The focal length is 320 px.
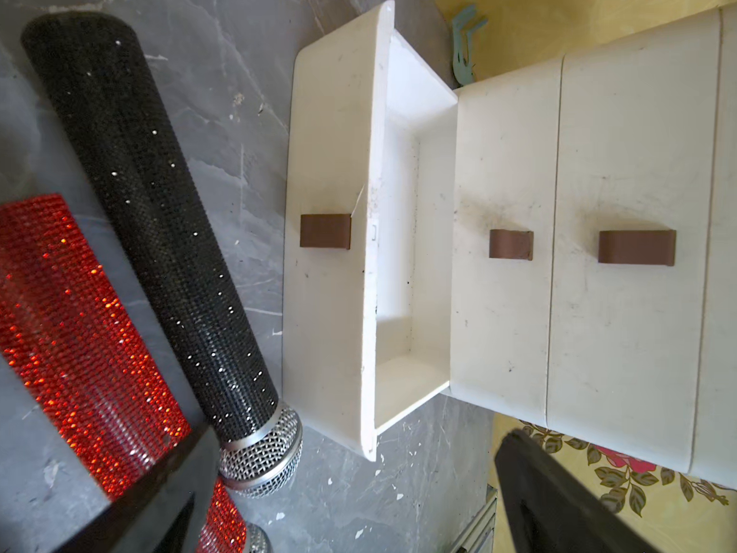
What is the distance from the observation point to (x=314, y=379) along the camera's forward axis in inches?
8.62

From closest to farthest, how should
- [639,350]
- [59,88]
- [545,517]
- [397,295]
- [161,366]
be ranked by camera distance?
[545,517] < [59,88] < [161,366] < [639,350] < [397,295]

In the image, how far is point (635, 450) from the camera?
0.222m

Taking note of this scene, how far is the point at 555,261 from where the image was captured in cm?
23.7

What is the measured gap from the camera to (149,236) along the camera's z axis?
137 mm

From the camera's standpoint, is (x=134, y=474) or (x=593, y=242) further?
(x=593, y=242)

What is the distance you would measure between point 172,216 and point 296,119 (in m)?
0.121

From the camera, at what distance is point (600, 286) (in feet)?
0.727

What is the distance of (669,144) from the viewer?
7.46 inches

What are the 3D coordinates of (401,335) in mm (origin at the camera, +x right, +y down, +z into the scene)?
(35, 59, 351)

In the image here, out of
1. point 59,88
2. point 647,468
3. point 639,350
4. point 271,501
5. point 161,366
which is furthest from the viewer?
point 647,468

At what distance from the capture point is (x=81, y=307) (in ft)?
0.392

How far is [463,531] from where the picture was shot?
598 mm

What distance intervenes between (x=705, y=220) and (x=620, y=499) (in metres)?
0.690

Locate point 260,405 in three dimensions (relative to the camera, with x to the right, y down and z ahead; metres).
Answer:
(-0.061, 0.067, 0.177)

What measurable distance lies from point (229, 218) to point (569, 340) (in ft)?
0.811

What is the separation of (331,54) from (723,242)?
24.9 cm

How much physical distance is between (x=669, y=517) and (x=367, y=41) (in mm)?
863

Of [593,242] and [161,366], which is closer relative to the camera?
[161,366]

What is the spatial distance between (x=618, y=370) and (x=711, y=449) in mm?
54

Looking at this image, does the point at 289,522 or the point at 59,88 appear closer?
the point at 59,88

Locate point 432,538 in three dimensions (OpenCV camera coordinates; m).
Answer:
(0.094, 0.362, 0.488)

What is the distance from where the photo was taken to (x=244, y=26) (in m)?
0.194
